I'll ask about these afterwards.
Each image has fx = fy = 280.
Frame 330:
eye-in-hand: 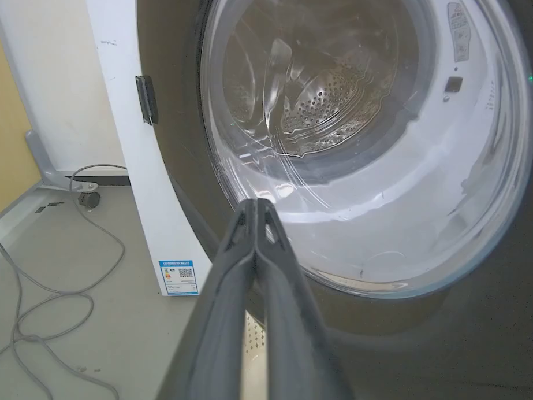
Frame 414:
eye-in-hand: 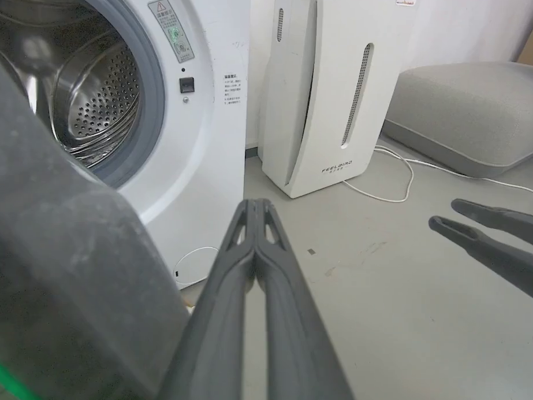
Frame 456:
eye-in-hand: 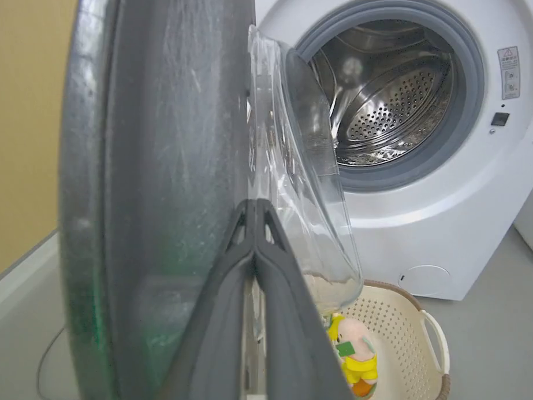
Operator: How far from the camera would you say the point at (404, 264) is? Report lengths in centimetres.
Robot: Roughly 65 centimetres.
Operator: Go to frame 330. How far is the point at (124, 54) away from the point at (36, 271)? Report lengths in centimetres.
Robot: Roughly 69 centimetres.
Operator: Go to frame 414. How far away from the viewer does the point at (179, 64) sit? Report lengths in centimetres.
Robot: Roughly 39 centimetres.
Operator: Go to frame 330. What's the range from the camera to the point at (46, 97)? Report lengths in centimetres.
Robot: Roughly 87 centimetres.
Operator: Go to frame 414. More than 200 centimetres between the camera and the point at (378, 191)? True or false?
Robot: False.
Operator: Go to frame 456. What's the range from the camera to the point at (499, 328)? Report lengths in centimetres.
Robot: Roughly 66 centimetres.
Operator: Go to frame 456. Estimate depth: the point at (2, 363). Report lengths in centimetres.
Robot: Roughly 61 centimetres.
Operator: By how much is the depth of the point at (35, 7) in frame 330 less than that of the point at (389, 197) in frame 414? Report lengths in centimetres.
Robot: 34 centimetres.
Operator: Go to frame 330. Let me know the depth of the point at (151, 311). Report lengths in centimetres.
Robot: Roughly 64 centimetres.
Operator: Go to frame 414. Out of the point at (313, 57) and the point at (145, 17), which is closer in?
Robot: The point at (145, 17).
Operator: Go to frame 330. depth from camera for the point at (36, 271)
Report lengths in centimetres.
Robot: Roughly 73 centimetres.
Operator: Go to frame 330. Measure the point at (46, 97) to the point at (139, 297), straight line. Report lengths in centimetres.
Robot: Roughly 72 centimetres.
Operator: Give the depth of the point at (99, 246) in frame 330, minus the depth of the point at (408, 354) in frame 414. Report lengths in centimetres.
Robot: 20 centimetres.
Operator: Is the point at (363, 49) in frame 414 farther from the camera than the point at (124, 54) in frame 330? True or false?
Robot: True.
